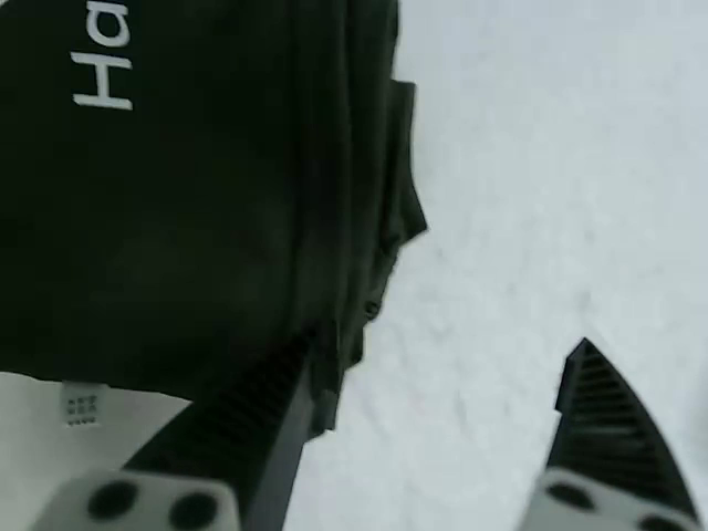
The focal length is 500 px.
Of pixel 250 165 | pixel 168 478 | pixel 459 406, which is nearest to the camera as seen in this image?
pixel 168 478

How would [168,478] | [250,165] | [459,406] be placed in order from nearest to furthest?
[168,478] < [250,165] < [459,406]

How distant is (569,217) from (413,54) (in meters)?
0.083

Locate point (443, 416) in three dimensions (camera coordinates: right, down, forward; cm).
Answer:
(3.2, 6.1, 20.4)

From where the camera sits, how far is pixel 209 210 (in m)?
0.171

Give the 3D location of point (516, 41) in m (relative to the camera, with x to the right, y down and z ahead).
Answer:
(0.054, -0.080, 0.179)

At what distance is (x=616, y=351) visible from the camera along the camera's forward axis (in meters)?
0.196

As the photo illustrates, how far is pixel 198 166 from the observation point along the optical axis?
169 mm

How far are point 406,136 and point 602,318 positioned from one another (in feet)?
0.337

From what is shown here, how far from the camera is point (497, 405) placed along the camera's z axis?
0.663 feet

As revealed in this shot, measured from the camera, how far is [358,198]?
178 millimetres

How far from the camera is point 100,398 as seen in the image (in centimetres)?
20.6

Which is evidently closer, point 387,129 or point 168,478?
point 168,478

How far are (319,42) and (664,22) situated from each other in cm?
12.2

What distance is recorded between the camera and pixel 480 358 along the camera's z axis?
0.199 metres

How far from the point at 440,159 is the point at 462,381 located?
88mm

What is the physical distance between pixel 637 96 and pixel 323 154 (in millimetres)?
115

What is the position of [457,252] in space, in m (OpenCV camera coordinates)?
(0.035, -0.005, 0.192)

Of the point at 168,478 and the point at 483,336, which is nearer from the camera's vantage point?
the point at 168,478

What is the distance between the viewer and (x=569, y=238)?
189 millimetres

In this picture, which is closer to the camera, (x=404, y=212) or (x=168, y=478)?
(x=168, y=478)

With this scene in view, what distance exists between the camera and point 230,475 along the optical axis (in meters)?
0.082
